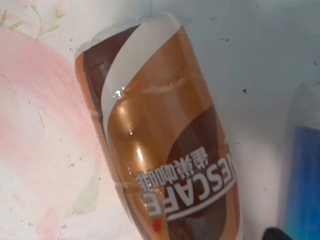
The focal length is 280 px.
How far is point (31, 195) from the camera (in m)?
0.181
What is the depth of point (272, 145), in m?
0.161
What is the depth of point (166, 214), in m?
0.113
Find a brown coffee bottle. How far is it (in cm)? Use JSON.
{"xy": [163, 154], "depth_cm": 11.1}
